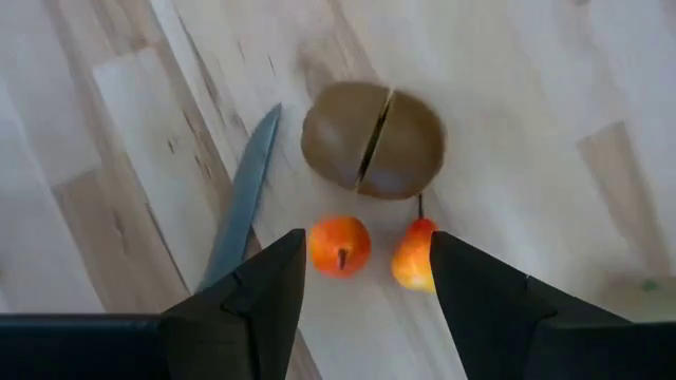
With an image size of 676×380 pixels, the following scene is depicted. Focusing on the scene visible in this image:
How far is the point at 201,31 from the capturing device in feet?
0.613

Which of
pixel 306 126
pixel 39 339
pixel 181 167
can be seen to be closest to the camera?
pixel 39 339

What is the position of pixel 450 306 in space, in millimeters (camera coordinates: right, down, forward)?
(29, 30, 91)

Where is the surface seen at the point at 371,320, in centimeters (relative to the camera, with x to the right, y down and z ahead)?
(1.6, 6.8, 18.3)

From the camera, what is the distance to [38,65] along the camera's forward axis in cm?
18.3

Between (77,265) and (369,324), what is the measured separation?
0.157m

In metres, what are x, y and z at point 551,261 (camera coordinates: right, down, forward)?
(0.117, 0.038, 0.188)

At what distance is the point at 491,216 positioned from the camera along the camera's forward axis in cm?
18.8

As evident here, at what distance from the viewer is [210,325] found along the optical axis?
46mm

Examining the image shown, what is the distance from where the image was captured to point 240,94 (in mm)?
186

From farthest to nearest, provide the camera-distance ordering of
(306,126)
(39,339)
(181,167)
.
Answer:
(181,167) → (306,126) → (39,339)

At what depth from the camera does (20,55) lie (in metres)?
0.183

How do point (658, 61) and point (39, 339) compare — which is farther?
point (658, 61)

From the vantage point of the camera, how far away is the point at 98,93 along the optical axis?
0.183 m

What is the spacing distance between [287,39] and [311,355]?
0.563 ft

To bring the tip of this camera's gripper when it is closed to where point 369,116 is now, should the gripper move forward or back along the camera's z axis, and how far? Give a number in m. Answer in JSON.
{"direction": "forward", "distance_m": 0.033}

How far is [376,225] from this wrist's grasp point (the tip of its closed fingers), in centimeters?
7.6

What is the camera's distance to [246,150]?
0.598ft

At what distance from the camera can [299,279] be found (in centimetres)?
9.2

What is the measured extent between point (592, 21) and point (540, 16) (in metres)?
0.031

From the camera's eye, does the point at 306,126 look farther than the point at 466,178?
No

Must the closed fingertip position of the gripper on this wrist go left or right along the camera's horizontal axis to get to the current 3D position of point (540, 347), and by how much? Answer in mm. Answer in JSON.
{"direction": "right", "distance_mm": 23}

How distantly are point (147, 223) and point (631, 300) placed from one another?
10.36 inches

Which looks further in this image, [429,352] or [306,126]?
[429,352]

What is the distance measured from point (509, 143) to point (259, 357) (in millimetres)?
178

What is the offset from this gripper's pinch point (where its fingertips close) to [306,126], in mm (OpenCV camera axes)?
(-25, -50, 46)

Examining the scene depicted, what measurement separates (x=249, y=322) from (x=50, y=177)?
18.8 centimetres
